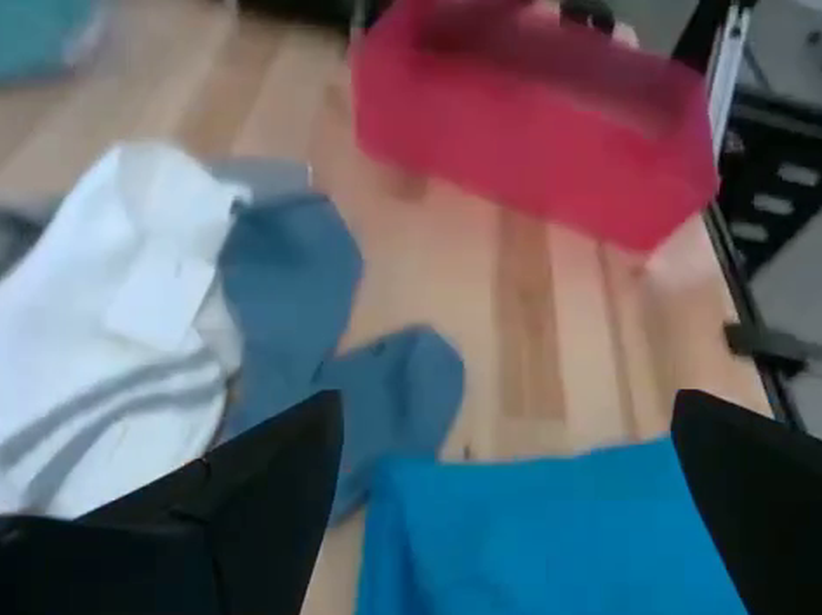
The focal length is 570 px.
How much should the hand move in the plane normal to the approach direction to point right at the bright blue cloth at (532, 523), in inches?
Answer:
0.8 inches to the right, then 5.0 inches down
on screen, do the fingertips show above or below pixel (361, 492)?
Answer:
above
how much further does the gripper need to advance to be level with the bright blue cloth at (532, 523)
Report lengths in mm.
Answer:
120 millimeters
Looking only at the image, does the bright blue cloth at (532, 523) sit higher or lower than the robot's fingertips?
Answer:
lower
